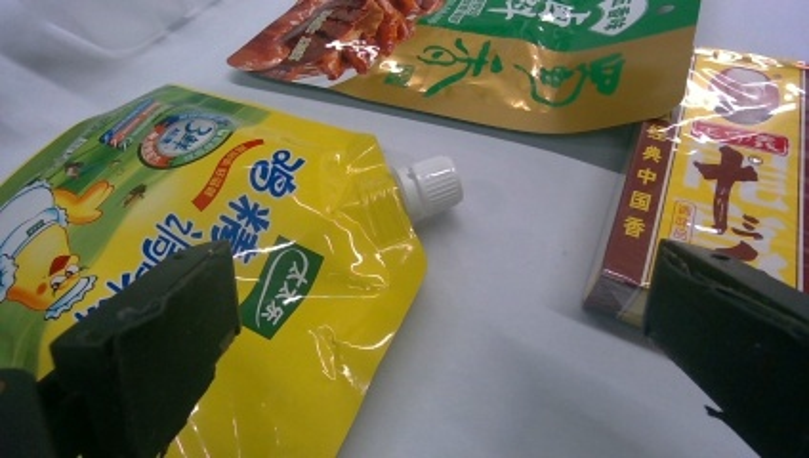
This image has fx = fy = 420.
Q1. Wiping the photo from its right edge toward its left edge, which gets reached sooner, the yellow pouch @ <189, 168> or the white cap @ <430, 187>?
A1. The white cap.

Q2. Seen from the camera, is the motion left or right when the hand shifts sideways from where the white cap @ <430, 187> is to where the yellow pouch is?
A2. Left.

